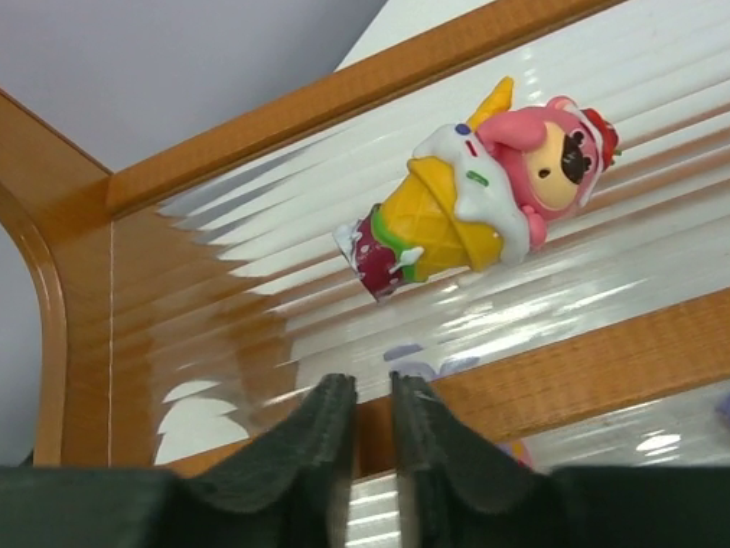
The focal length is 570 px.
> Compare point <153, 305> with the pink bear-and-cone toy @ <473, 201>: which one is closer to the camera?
pink bear-and-cone toy @ <473, 201>
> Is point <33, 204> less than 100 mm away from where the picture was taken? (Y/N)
N
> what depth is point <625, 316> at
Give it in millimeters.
145
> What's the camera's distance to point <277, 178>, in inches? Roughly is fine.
8
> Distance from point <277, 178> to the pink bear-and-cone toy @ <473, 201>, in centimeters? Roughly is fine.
9
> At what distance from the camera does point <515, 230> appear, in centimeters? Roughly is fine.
14
